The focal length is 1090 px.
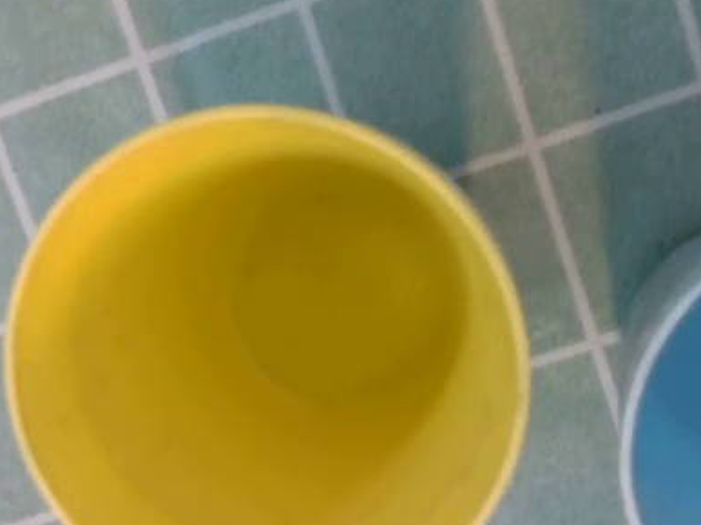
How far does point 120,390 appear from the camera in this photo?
0.637ft

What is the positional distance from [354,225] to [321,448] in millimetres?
52

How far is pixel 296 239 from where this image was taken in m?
0.248

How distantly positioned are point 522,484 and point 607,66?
0.325 ft

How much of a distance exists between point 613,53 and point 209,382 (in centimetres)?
11.4

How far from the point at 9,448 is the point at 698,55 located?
0.187 m

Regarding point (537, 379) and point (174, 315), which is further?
point (537, 379)

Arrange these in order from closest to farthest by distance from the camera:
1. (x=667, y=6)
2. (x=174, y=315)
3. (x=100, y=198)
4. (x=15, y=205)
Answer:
1. (x=100, y=198)
2. (x=174, y=315)
3. (x=667, y=6)
4. (x=15, y=205)

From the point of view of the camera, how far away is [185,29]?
0.831ft

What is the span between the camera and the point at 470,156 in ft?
0.816

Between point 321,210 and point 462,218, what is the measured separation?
0.094m

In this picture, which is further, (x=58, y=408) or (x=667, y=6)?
(x=667, y=6)

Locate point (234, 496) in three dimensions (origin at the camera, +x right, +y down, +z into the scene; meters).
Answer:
(-0.021, 0.042, 0.196)

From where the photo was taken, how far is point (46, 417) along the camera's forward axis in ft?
0.578

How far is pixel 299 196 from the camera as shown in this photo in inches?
9.55

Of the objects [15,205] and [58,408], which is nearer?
[58,408]

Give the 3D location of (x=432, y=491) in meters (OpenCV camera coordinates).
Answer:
(0.014, 0.039, 0.182)

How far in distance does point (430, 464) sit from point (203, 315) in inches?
2.43

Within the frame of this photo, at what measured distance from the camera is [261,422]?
0.744 feet

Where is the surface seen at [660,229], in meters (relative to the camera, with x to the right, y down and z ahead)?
(0.070, -0.008, 0.246)

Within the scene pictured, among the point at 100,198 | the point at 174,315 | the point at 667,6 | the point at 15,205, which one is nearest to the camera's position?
the point at 100,198

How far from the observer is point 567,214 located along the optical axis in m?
0.248

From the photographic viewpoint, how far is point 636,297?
0.245m
